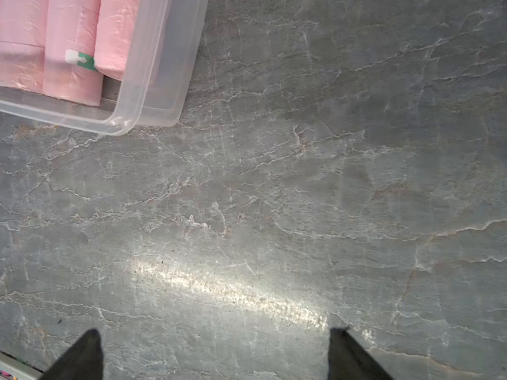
For the hand to aim right at the roll at 73,82, up or down according to its camera?
A. up B. down
=> A.
Sideways, where's the roll at 73,82 compared to the fingertips?
A. right 11.1 centimetres B. left 11.1 centimetres
=> B.
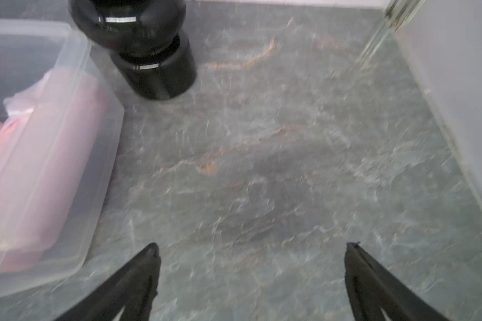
For the hand to aim right at the storage box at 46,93, up or down according to its camera?
A. up B. down
=> A.
Sideways, where's the storage box compared to the fingertips?
A. left 14.7 centimetres B. right 14.7 centimetres
=> A.
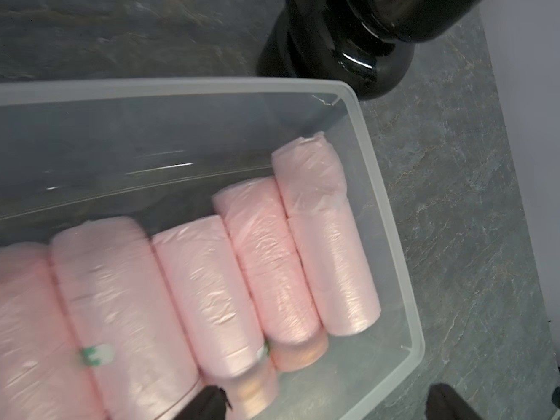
For the hand to aim right at the pink roll at 308,168, up or down according to its camera?
A. up B. down
=> A.
Sideways, where's the pink roll at 308,168 compared to the fingertips in cm?
=> left 0.8 centimetres
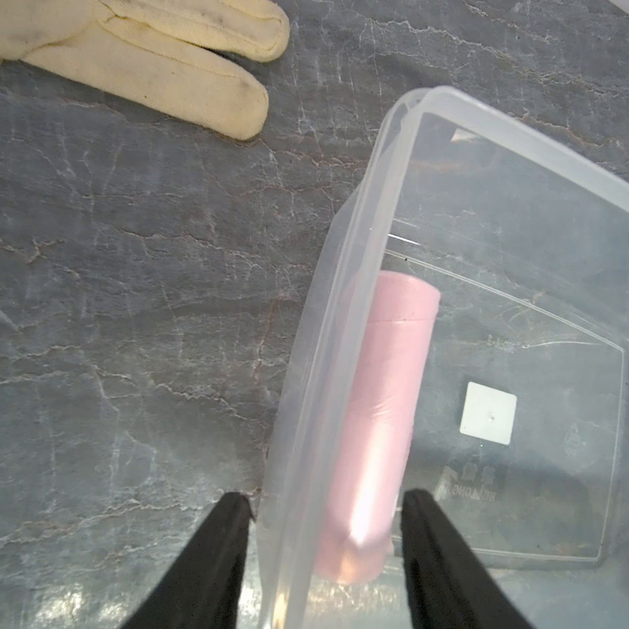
For the hand to aim right at the glove, up or down according to its camera?
A. down B. up
=> B.
Sideways, where's the small white sticker compared to the fingertips?
A. left 11.0 centimetres B. right 11.0 centimetres
=> B.
